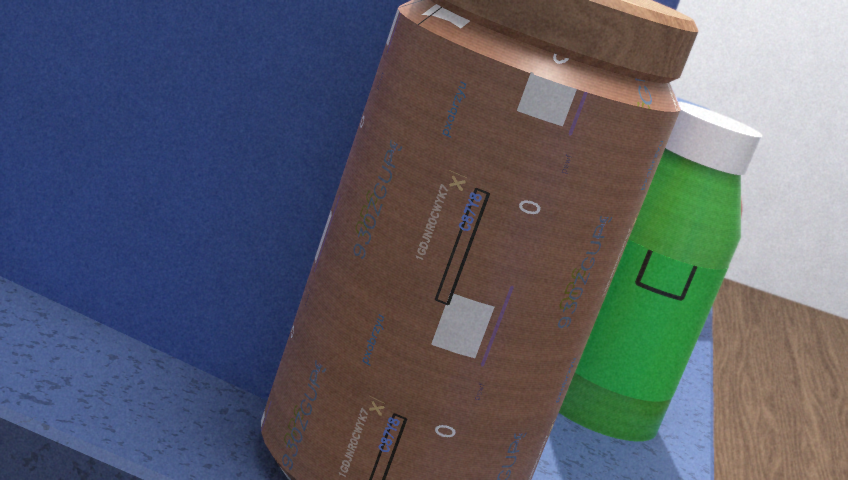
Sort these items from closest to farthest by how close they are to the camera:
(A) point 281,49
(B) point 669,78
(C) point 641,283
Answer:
(B) point 669,78 → (A) point 281,49 → (C) point 641,283

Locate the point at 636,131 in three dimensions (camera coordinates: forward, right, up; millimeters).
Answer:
(282, 47, 24)

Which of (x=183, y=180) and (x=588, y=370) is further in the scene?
(x=588, y=370)

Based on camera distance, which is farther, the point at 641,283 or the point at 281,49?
the point at 641,283

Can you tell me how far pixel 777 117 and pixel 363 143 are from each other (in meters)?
3.14

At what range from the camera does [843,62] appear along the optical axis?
324.6cm

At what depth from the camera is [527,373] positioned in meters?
0.30

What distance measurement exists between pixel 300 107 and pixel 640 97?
98mm

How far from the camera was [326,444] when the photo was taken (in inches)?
11.87

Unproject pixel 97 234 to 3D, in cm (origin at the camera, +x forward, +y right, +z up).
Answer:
(36.3, -9.2, 0.2)

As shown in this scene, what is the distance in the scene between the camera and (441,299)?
11.24 inches

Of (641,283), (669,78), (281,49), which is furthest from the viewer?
(641,283)

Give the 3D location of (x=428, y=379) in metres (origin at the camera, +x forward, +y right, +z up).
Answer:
(0.290, 0.001, -0.031)

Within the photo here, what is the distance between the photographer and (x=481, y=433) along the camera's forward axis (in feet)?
0.97

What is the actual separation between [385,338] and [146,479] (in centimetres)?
6.6

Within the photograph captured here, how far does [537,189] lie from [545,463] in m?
0.13

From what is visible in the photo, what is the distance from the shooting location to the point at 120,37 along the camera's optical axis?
350mm

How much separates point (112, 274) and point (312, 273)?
0.08 metres

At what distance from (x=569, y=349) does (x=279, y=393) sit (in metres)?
0.07

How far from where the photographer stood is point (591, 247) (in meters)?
0.29

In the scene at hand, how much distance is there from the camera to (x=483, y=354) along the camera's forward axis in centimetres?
28.9

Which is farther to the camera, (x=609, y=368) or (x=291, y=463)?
(x=609, y=368)

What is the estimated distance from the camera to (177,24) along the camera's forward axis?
344 millimetres
